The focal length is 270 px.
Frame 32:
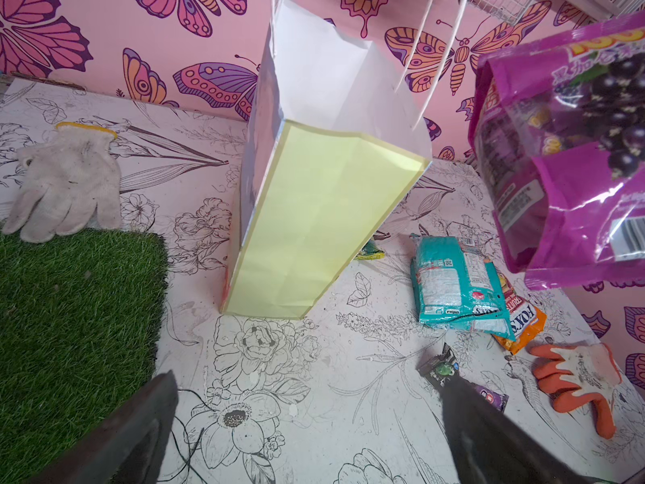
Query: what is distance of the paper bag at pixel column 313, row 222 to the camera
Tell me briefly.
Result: 21.9 cm, roughly.
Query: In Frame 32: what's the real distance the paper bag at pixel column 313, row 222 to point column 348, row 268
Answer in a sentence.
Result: It's about 26.0 cm.
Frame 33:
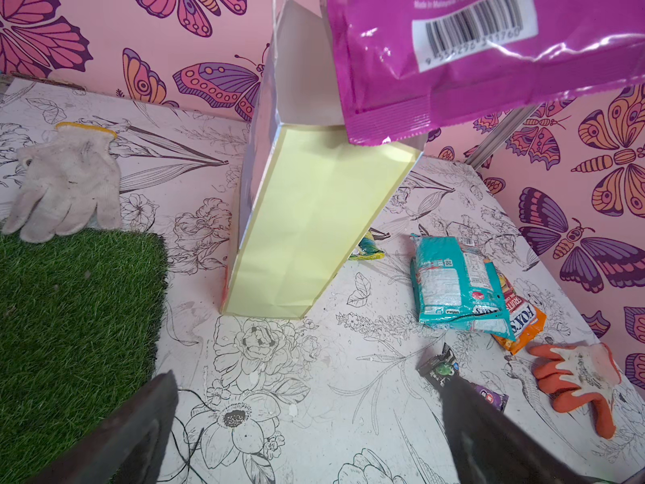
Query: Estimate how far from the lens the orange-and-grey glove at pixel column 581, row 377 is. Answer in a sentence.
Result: That's 51.1 cm.
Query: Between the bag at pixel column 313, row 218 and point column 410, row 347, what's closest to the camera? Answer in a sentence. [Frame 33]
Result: The bag at pixel column 313, row 218 is closer.
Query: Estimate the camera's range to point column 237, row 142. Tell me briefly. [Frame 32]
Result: Looks like 53.4 cm.
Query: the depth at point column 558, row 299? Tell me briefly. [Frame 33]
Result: Maybe 67.0 cm.
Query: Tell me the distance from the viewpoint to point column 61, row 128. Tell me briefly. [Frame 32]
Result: Roughly 38.5 cm.
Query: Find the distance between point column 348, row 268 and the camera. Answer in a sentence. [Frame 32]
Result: I'd say 46.8 cm.
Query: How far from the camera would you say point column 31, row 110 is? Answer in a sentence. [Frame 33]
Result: It's about 39.4 cm away.
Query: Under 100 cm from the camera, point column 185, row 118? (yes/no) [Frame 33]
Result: yes
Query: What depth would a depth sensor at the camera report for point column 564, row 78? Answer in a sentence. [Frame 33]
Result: It's 11.8 cm away.
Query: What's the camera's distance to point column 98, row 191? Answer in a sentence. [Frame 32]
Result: The depth is 35.8 cm.
